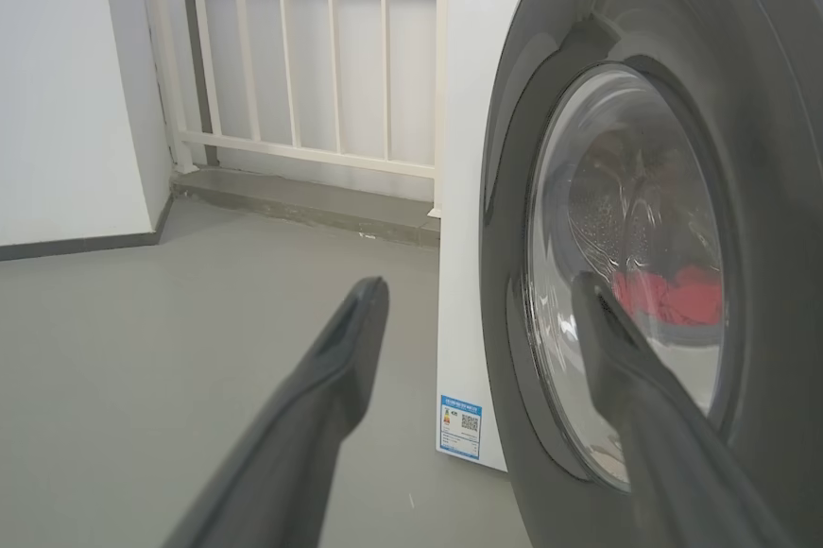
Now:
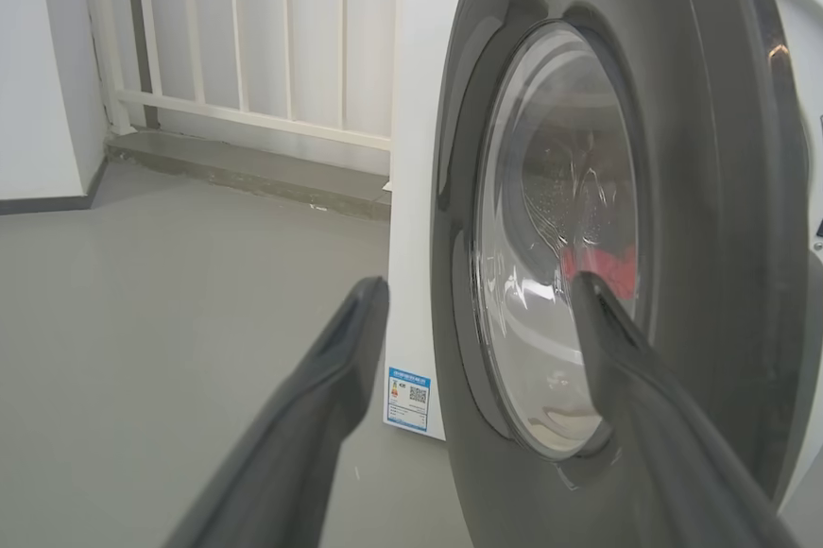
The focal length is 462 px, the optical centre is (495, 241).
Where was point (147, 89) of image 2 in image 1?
[208, 129]
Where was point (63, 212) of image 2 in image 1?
[134, 248]
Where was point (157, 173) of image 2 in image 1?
[217, 207]
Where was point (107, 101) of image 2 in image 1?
[171, 142]
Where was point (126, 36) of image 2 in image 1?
[188, 81]
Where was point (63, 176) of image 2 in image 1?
[133, 213]
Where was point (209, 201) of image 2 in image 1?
[265, 233]
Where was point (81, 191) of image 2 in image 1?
[150, 227]
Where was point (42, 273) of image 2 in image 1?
[116, 305]
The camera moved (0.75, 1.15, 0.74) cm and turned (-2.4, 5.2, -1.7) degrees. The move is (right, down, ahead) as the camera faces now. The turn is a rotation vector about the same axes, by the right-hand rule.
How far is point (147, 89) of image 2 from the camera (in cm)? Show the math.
Match in image 1: (208, 129)
Lens distortion: too large to triangulate
Estimated depth ≈ 169.0 cm
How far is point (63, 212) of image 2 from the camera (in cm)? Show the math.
Match in image 1: (134, 248)
Lens distortion: too large to triangulate
Estimated depth ≈ 137.3 cm
